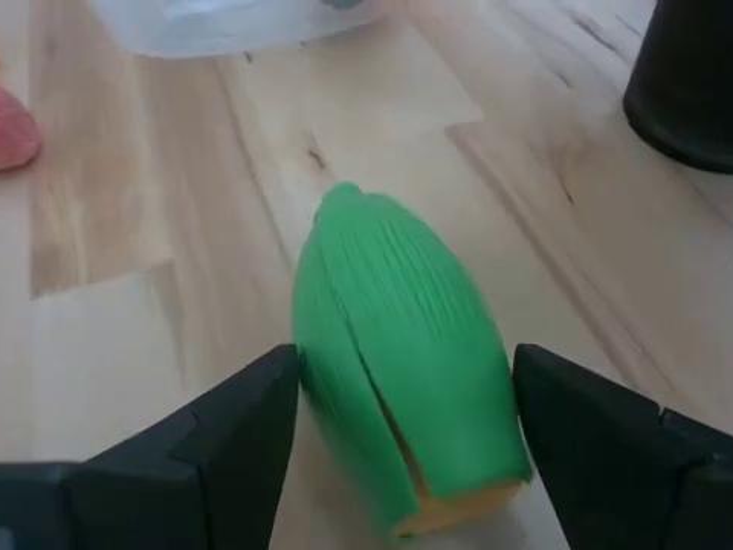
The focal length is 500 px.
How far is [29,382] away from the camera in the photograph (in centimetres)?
13.6

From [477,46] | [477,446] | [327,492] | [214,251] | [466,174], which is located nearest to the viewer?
[477,446]

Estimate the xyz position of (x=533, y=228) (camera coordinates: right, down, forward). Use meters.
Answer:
(0.057, -0.016, 0.171)

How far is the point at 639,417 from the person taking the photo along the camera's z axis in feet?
0.233

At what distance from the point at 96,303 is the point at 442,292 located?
0.356 feet

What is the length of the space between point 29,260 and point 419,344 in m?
0.136

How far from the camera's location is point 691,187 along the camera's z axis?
0.605ft

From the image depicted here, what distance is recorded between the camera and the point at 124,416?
0.431ft

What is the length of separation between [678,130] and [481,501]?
0.160 m

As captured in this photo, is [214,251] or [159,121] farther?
[159,121]

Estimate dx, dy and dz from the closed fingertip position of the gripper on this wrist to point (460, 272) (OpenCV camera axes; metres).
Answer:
(0.012, -0.020, 0.005)

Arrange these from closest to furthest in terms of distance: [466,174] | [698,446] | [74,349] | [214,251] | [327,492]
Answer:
[698,446] → [327,492] → [74,349] → [214,251] → [466,174]

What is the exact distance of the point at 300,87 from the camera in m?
0.213

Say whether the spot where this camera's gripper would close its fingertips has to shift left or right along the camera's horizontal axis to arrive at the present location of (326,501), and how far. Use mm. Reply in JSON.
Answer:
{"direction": "left", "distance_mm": 19}

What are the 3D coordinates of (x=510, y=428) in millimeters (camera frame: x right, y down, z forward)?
(28, 30, 96)

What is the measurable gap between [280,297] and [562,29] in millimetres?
199

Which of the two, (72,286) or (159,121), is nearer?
(72,286)

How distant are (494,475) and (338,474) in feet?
0.158

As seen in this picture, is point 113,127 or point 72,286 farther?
point 113,127

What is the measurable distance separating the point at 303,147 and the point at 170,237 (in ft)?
0.201

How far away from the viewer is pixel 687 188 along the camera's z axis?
0.184 m

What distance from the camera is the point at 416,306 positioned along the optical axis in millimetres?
103

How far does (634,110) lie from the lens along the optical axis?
0.200m

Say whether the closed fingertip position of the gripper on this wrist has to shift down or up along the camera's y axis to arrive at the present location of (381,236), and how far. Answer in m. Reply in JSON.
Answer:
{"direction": "up", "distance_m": 0.028}

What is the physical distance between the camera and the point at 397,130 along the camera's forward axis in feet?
0.651

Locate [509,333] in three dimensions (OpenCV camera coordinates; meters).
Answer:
(0.042, 0.017, 0.148)

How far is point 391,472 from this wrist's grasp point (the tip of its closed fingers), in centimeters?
2.4
